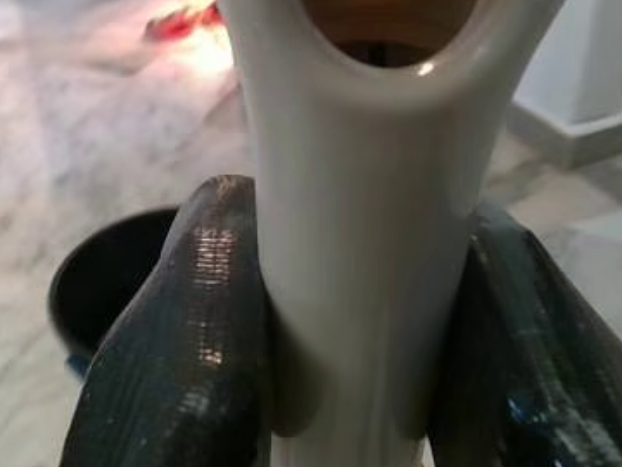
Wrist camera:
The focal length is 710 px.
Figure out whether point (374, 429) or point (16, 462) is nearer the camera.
Point (374, 429)
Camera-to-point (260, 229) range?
6.7 centimeters
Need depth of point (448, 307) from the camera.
7.2 centimeters
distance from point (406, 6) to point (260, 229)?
2.5 centimeters
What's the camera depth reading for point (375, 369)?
7.2 centimeters
